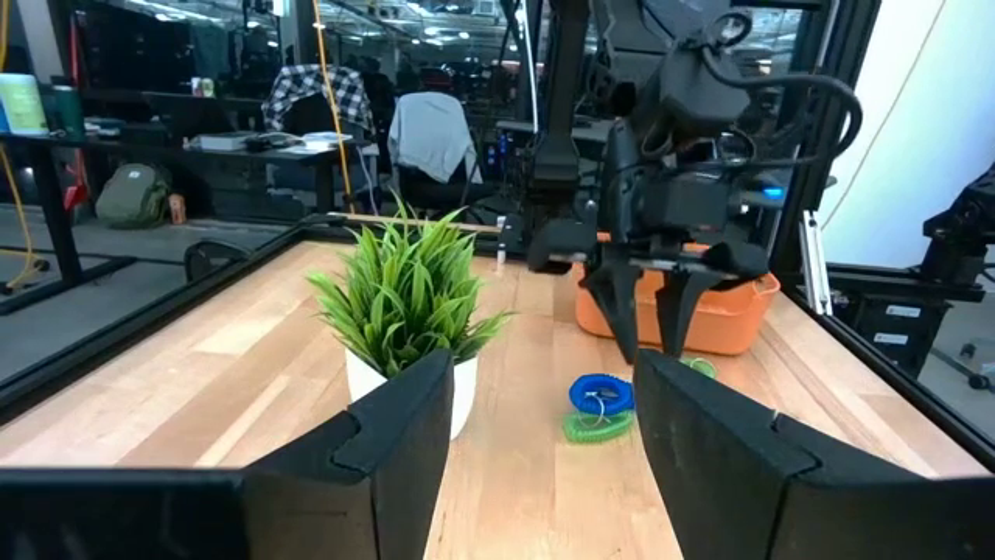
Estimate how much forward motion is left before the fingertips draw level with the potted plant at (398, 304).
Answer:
6.9 in
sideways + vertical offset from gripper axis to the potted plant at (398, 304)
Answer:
left by 2.8 in, down by 2.1 in
